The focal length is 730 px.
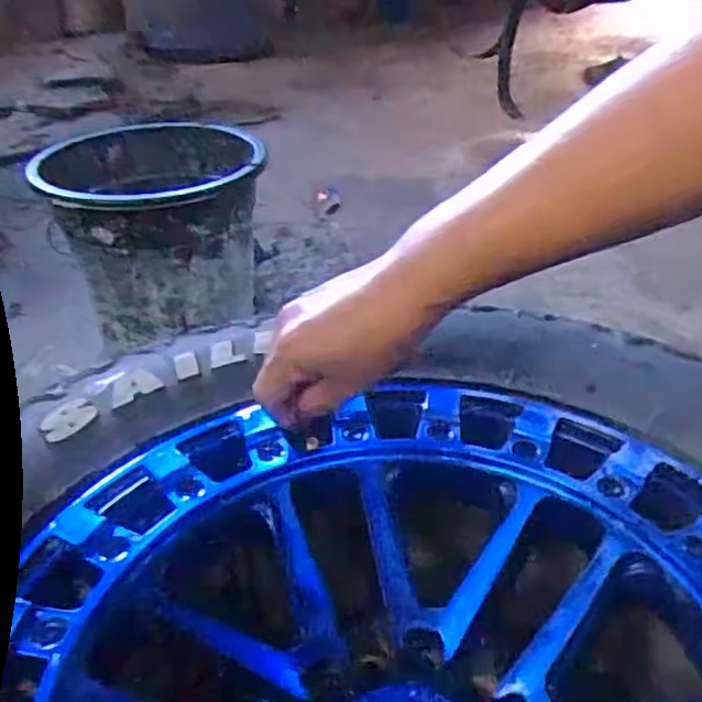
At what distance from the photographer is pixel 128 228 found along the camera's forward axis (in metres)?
0.89

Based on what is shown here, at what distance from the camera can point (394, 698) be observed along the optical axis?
414mm

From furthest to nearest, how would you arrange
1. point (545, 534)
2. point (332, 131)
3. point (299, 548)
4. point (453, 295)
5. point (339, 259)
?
point (332, 131), point (339, 259), point (545, 534), point (299, 548), point (453, 295)

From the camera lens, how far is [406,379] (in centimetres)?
54.5

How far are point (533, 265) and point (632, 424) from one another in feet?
0.52

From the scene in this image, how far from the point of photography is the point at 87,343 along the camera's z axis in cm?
102.3

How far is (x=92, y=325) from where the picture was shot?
1.01 meters

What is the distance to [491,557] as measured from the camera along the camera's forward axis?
0.46 metres

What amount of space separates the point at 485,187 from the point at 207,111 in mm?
2066

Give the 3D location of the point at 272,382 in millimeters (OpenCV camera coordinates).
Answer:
(-49, 20, 456)

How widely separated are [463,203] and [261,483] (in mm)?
218

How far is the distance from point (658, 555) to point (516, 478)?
96 millimetres

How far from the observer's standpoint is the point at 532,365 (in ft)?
1.80

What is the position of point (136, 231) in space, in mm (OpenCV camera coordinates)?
(-263, -147, 896)

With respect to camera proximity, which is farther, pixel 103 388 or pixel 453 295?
pixel 103 388

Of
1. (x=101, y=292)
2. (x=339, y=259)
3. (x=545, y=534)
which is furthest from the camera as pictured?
(x=339, y=259)

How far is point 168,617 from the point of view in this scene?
0.42 meters

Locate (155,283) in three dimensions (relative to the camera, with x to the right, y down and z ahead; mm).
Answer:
(-249, -86, 928)

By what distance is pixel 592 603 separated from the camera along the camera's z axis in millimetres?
422

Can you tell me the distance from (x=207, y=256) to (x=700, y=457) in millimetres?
662

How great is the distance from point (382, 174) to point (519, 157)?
1.31m

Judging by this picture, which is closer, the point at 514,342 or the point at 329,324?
the point at 329,324

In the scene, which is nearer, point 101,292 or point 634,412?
point 634,412
